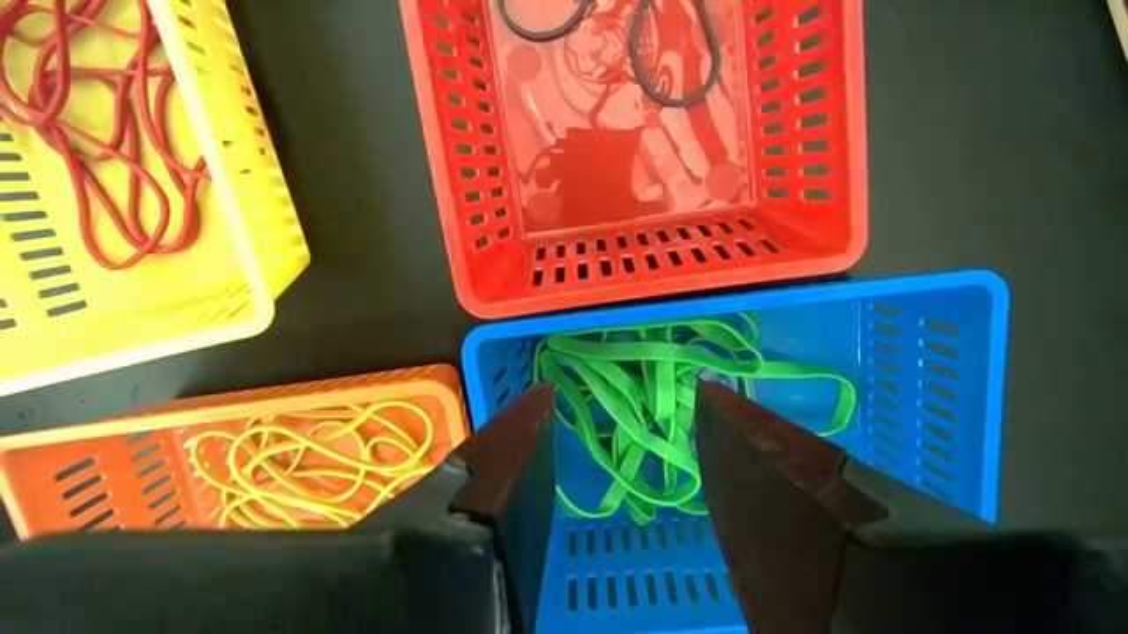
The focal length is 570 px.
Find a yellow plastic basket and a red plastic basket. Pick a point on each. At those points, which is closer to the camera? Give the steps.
Yellow plastic basket: at (194, 265), depth ≈ 21.8 cm
Red plastic basket: at (811, 159), depth ≈ 16.8 cm
Comparison: 16.8 < 21.8
Closer to the camera: red plastic basket
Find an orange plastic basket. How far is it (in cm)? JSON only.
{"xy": [106, 476], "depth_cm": 21.0}
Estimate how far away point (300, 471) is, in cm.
23.5
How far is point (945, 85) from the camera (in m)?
0.198
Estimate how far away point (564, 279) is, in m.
0.173
